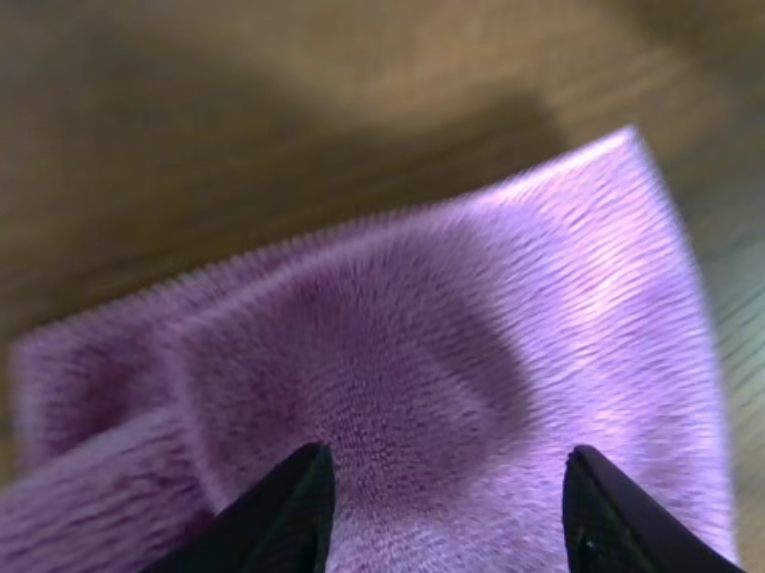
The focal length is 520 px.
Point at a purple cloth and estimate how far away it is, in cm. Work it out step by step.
Location: (466, 335)
Edge pixels: (17, 393), (711, 341)
Span in pixels = √((711 − 17)² + (393 − 341)²) = 696 px
Real span ≈ 16.0 cm
Distance = focal length × real span ÷ span in pixels = 520 × 16.0 ÷ 696 = 12.0 cm
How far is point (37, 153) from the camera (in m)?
0.116
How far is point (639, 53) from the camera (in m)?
0.176
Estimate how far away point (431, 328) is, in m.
0.127
